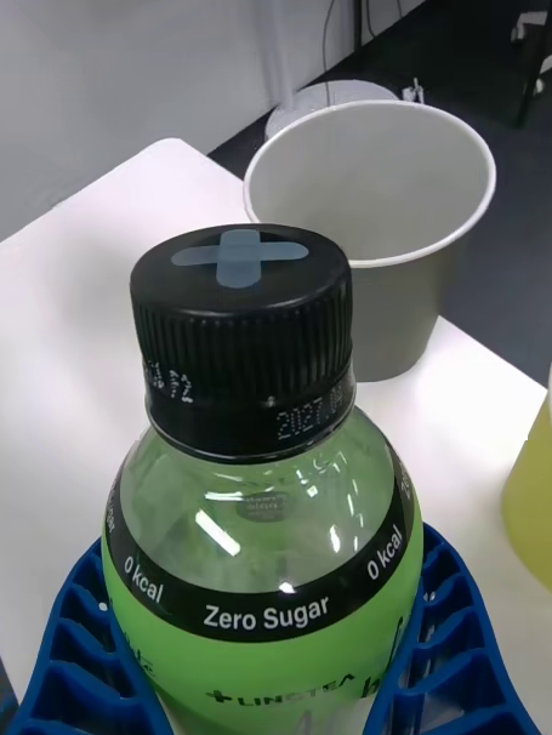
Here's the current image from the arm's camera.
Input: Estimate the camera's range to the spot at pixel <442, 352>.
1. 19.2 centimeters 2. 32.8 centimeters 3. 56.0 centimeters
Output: 3.
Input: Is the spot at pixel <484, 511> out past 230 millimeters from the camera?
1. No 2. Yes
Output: 2.
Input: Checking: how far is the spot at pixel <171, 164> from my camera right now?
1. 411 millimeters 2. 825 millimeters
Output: 2.
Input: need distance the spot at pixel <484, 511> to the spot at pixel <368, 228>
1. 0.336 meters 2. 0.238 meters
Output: 1.
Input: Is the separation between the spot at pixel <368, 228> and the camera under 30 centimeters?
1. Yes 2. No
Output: 2.
